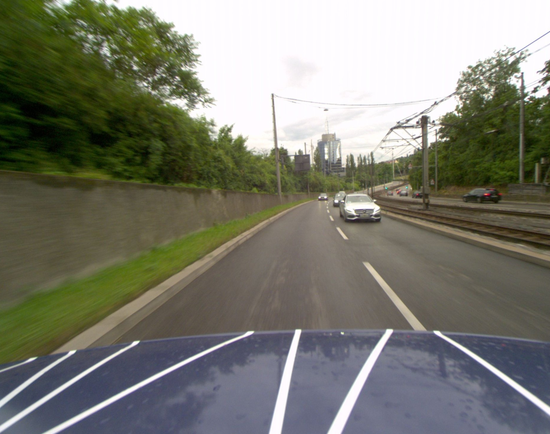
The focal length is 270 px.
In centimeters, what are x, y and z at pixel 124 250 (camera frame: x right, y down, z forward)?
(-294, 62, 570)

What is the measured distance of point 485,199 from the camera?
78.9 feet

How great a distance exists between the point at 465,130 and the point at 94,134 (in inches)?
1734

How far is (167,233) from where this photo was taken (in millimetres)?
7338

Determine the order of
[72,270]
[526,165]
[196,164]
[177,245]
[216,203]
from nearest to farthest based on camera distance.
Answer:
[72,270] < [177,245] < [216,203] < [196,164] < [526,165]

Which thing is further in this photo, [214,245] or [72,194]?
[214,245]

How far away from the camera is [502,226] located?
10.7 meters

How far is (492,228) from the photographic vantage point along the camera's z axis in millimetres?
10402

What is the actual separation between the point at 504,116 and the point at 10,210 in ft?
123

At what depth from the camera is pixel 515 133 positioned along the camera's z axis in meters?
27.4

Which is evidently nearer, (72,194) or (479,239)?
(72,194)

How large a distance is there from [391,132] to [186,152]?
52.3 ft

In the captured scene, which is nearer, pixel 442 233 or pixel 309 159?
pixel 442 233

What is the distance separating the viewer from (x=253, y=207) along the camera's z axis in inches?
672

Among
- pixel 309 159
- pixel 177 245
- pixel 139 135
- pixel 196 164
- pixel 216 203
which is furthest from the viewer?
pixel 309 159

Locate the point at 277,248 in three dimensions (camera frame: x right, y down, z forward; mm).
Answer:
(118, 927, 8164)

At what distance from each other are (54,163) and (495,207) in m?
25.1

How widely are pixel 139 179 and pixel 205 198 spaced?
2214 mm

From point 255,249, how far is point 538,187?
90.8 feet

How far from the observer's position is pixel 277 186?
3276 centimetres

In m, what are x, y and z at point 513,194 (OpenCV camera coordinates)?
(23.99, -2.29, 25.01)

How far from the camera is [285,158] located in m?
46.2

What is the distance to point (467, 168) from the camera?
32.4 metres
